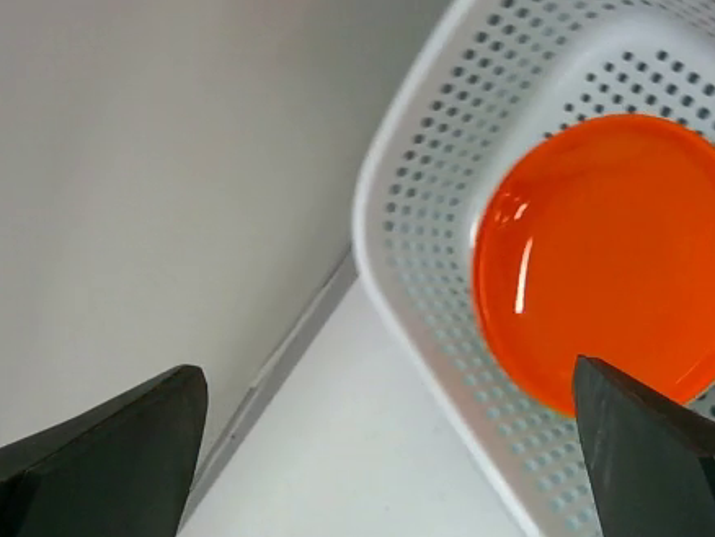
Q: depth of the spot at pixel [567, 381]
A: 13 inches
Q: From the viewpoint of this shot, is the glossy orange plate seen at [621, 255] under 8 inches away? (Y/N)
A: N
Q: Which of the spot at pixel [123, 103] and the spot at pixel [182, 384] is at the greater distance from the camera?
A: the spot at pixel [123, 103]
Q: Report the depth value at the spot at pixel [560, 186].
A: 13 inches
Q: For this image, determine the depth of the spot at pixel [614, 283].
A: 12 inches
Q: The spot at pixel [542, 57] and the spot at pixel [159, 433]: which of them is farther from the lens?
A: the spot at pixel [542, 57]
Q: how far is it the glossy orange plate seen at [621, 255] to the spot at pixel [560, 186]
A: 2 inches
